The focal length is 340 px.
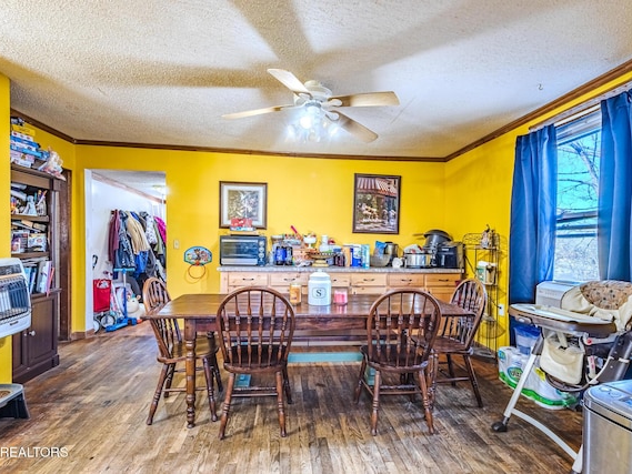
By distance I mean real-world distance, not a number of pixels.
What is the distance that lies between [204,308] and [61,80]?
2.01 metres

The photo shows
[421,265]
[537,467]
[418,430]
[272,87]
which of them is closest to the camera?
[537,467]

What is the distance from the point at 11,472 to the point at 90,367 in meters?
1.53

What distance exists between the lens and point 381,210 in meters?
4.70

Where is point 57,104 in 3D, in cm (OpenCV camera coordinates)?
(-228, -117, 307)

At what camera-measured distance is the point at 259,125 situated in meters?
3.51

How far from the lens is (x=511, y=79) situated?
242cm

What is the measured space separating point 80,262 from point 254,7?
383 centimetres

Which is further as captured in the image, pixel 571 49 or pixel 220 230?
pixel 220 230

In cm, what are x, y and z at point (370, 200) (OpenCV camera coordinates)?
(75, -50, 469)

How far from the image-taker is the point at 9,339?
8.47 feet

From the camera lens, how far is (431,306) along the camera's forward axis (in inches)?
99.0

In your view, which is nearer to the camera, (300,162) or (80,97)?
(80,97)

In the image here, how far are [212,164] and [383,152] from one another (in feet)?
7.35

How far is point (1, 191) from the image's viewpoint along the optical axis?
250 centimetres

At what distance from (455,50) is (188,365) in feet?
8.48

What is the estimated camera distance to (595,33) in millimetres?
1870

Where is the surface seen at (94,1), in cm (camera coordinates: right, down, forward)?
(-108, -115, 170)

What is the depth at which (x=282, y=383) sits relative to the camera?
2373mm

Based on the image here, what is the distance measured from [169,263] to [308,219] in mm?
1860

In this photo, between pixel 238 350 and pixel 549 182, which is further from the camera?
pixel 549 182

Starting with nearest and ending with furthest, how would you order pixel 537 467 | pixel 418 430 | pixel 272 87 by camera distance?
pixel 537 467 → pixel 418 430 → pixel 272 87

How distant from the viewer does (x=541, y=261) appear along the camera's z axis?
9.39ft
